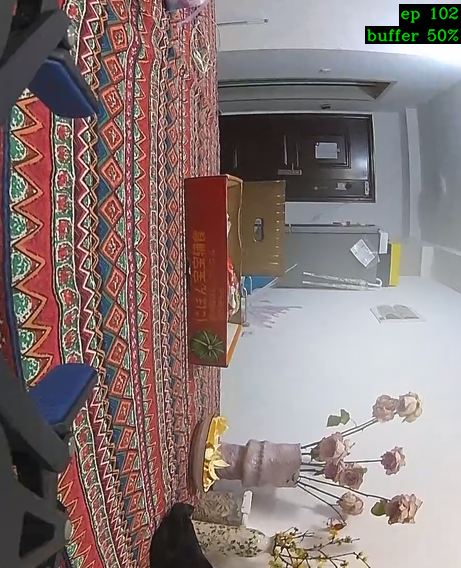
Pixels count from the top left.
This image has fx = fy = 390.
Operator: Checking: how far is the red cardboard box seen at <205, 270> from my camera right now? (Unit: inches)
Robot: 24.6 inches
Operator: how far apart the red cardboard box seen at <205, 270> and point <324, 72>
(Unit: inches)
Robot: 129.3 inches
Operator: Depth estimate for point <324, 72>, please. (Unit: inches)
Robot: 123.1 inches
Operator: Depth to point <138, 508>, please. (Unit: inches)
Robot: 17.0 inches
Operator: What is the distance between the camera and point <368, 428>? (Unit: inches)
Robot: 50.2 inches
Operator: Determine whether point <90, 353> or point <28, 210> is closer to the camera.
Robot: point <28, 210>
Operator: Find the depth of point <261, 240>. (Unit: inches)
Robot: 60.7 inches
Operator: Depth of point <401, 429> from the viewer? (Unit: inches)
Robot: 48.3 inches
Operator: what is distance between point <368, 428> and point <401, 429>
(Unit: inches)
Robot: 4.9 inches
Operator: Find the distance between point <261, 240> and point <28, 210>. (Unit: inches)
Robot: 53.4 inches
